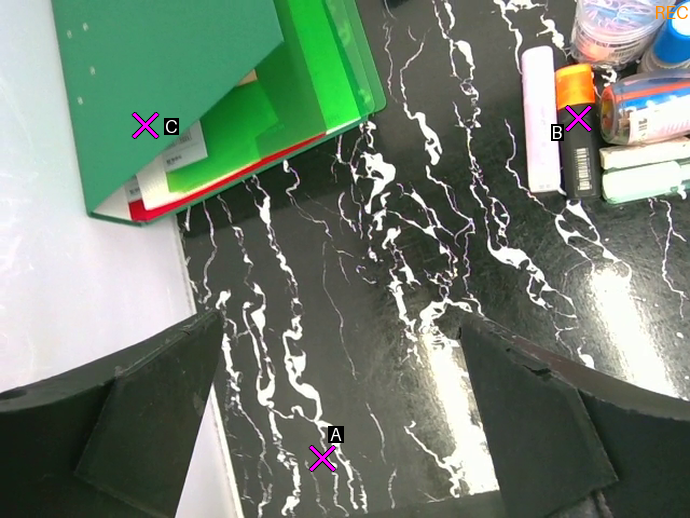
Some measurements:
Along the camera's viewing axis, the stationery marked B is 326 mm out.
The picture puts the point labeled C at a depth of 369 mm.
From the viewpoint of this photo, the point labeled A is 390 mm away.
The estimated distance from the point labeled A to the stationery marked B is 364 mm.
